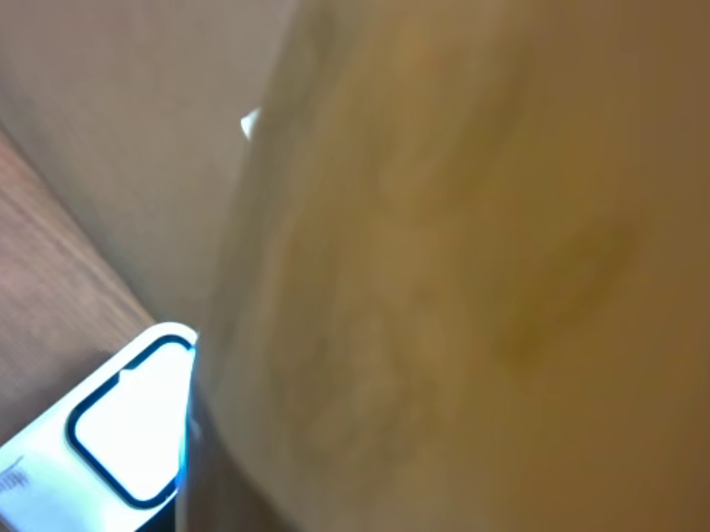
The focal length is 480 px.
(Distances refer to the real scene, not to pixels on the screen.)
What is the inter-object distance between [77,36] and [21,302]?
0.624 feet

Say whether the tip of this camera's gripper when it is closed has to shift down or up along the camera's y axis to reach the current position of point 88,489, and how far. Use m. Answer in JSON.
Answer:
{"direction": "down", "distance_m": 0.082}

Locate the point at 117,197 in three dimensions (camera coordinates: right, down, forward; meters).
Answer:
(-0.188, -0.055, 0.372)

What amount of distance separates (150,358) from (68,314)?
105mm

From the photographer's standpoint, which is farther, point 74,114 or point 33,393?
point 74,114

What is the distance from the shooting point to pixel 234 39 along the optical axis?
0.946ft

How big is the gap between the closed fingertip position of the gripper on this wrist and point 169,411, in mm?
216

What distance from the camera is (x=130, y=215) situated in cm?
37.5

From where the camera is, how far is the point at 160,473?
0.265m

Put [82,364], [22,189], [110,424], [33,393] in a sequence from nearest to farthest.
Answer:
[110,424] < [33,393] < [82,364] < [22,189]

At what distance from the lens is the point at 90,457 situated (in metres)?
0.247

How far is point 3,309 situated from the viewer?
12.10 inches

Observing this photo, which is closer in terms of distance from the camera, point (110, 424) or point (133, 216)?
point (110, 424)

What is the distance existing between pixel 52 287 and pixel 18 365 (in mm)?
63

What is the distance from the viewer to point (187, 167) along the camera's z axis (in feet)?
1.107

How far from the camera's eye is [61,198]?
377 millimetres

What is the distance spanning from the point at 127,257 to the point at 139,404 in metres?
0.163

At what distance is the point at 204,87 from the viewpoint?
0.308 m

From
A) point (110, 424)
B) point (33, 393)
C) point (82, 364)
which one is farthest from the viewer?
point (82, 364)

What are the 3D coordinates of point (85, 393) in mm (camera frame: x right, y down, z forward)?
(-147, 70, 255)

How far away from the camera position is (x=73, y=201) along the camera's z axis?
38.2 cm

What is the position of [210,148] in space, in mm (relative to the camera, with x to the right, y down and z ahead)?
(-99, -80, 324)

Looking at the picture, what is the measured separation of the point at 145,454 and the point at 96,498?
3.1cm

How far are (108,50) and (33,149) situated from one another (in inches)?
4.66

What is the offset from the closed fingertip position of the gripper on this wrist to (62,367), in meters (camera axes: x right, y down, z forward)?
(-0.196, 0.035, 0.224)
